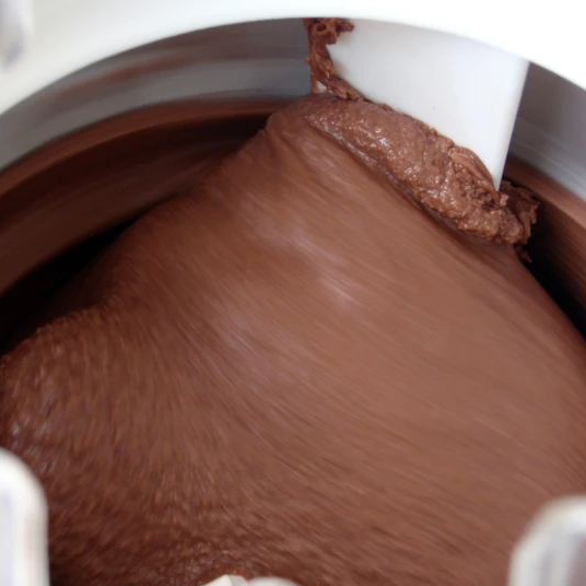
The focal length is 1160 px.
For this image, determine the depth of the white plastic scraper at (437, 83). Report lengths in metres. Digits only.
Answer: 0.330
